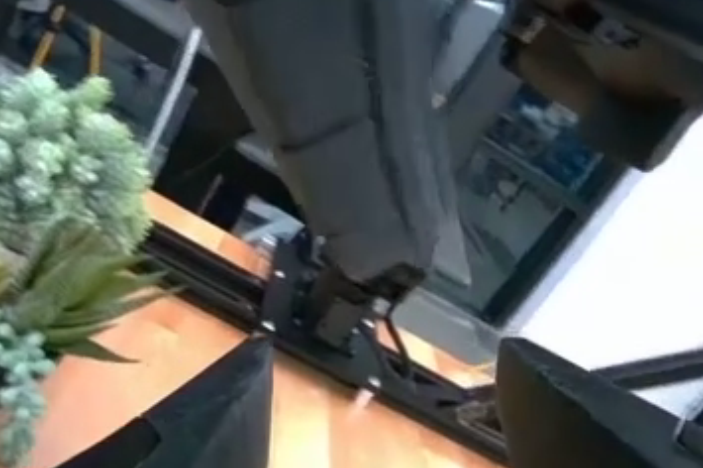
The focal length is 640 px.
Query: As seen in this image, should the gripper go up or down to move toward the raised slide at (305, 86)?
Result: up
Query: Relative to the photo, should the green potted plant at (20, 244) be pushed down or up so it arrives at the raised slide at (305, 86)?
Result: up
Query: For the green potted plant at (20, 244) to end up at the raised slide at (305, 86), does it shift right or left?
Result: right
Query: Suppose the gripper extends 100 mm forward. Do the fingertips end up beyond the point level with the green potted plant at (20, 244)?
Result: no
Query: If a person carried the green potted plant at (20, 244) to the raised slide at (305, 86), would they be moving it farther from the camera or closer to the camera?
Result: closer
